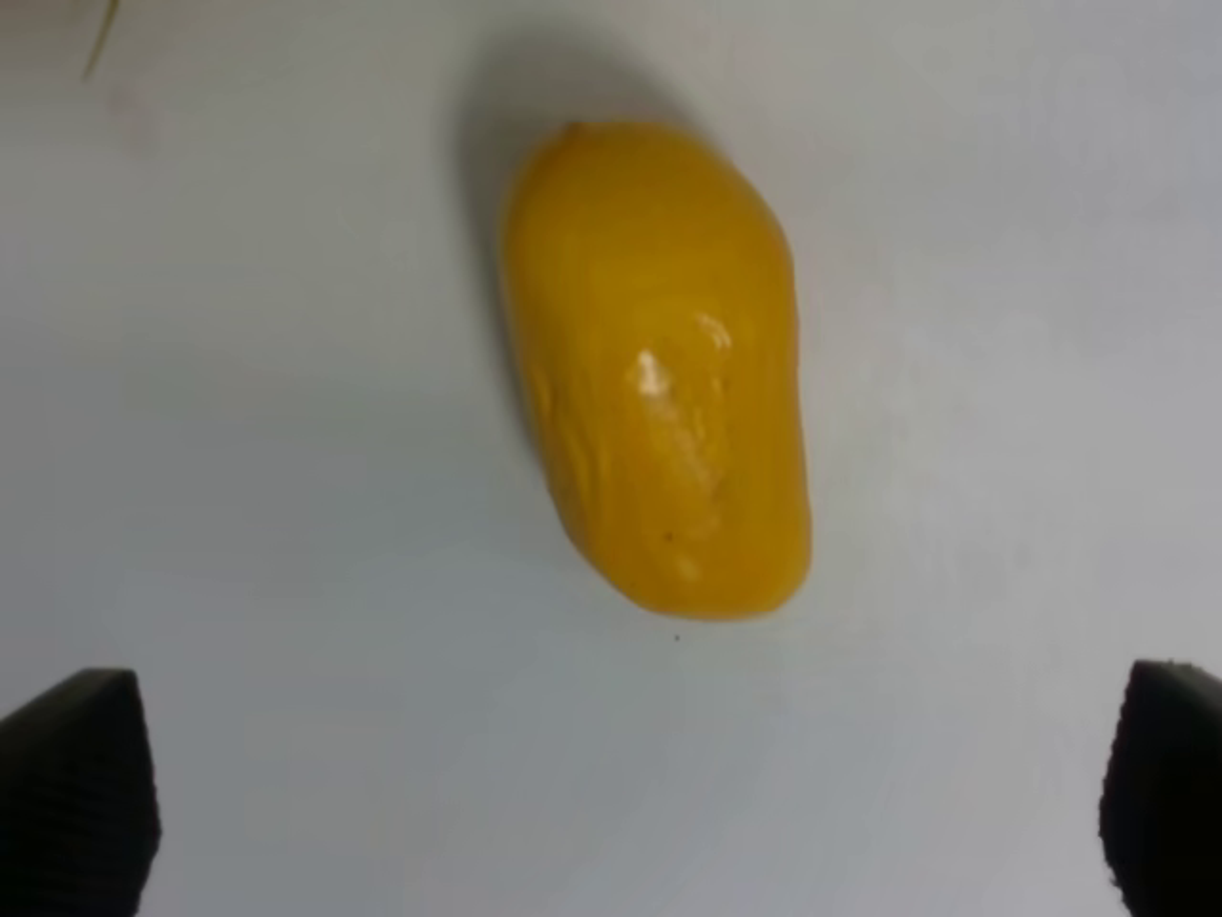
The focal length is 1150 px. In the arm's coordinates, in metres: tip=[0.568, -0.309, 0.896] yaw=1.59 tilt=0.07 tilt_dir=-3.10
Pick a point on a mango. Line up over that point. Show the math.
Mango: pixel (659, 362)
Spot straight below the gripper: (628, 435)
Gap right in the picture ≈ 0.006 m
Gap up in the picture ≈ 0.016 m
Picture right, in the arm's axes = (cos(yaw), sin(yaw)) = (cos(1.59), sin(1.59)) = (-0.019, 1.000)
Picture up, in the arm's axes = (-sin(yaw), cos(yaw)) = (-1.000, -0.019)
Move = gap right × picture right + gap up × picture up = 0.006 × (-0.019, 1.000) + 0.016 × (-1.000, -0.019) = (-0.016, 0.006) m
Goal = tip + move = (0.568, -0.309) + (-0.016, 0.006) = (0.552, -0.303) m
Length of the move = √((-0.016)² + 0.006²) = 0.017 m
Lined up before the move (within 0.02 m)? 0.017 < 0.02, so yes
